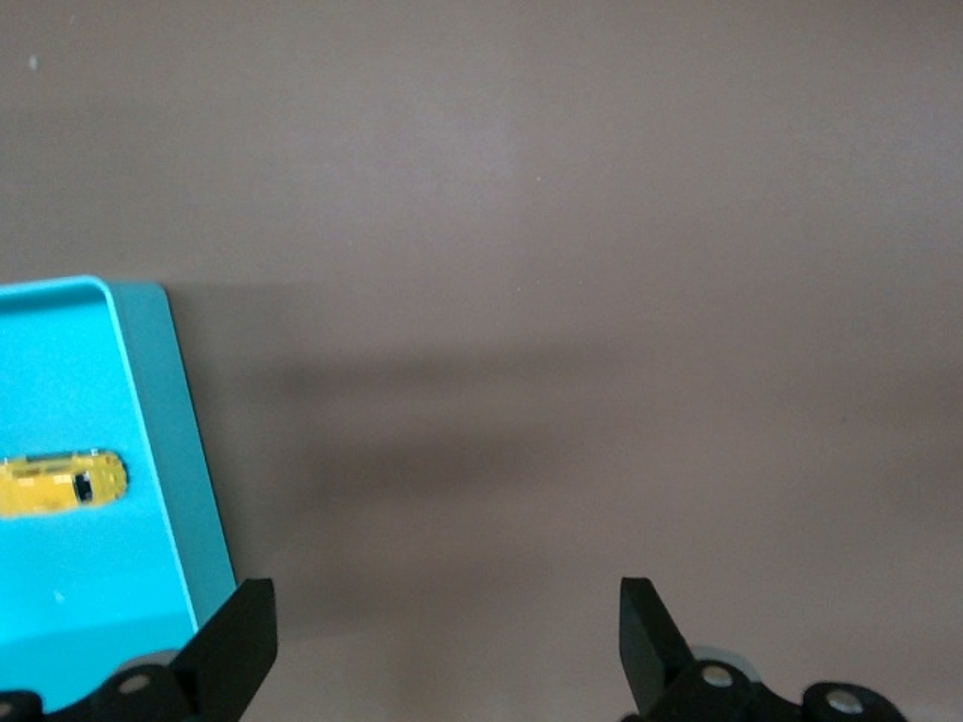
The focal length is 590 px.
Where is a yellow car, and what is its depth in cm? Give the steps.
Location: (59, 485)
Edge pixels: (60, 455), (65, 511)
Size in pixels = √((65 - 60)² + (511 - 455)²) = 56 px
True size ≈ 4.7 cm
Distance from the camera = focal length · true size / size in pixels = 590 · 4.7 / 56 = 49.5 cm
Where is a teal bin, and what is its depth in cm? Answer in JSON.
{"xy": [173, 453], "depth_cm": 43.7}
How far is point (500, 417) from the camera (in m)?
0.52
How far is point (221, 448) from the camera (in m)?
0.51
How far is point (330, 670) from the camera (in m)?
0.56
